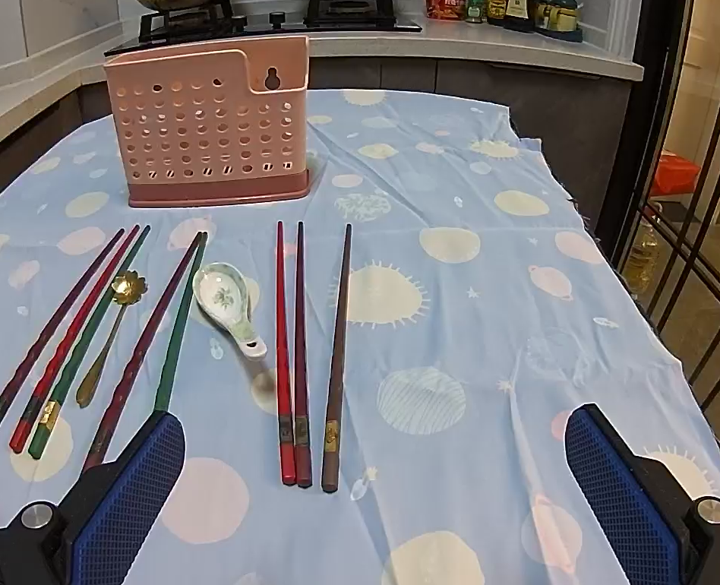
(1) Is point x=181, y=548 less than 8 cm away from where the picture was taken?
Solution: no
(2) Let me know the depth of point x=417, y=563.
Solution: roughly 18.5 cm
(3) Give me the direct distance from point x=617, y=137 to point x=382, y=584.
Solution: roughly 120.9 cm
